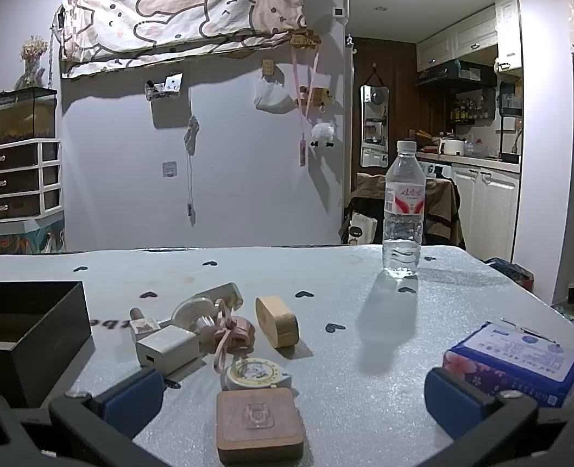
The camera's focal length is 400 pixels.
Query: whats closer to the camera pixel (x=79, y=293) or pixel (x=219, y=16)
Tell me briefly.
Result: The closer one is pixel (x=79, y=293).
Query: whats closer to the camera pixel (x=158, y=63) or pixel (x=466, y=344)
Tell me briefly.
Result: The closer one is pixel (x=466, y=344).
Query: whats closer to the camera pixel (x=431, y=169) or pixel (x=116, y=103)
Tell me briefly.
Result: The closer one is pixel (x=116, y=103).
Query: How far does pixel (x=438, y=154) lie from the point of view of this shot? Measure in cm. Tell me briefly.
Result: 296 cm from the camera.
Query: In three-dimensional space, how far apart are pixel (x=158, y=63) and pixel (x=438, y=154)? Measure in cm. Tell me briefly.
Result: Approximately 230 cm.
Query: How far is pixel (x=431, y=169) to pixel (x=79, y=293)? Measure in cm. Tell me briefly.
Result: Approximately 303 cm.
Query: Say how far pixel (x=219, y=16) is from pixel (x=116, y=103). Measure in cm. Tell me briefly.
Result: Somewhere around 51 cm.
